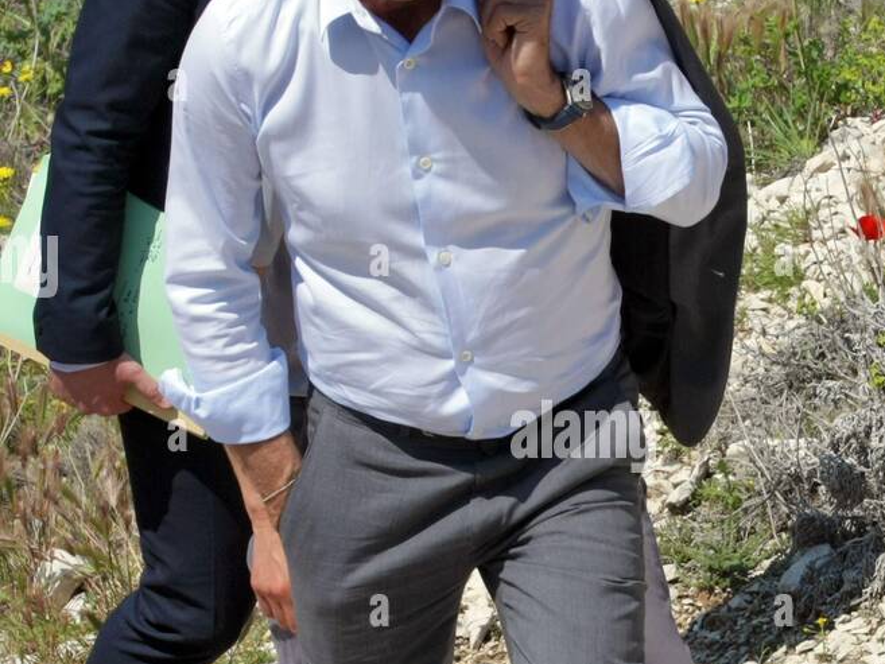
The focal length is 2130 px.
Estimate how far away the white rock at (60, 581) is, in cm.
542.6
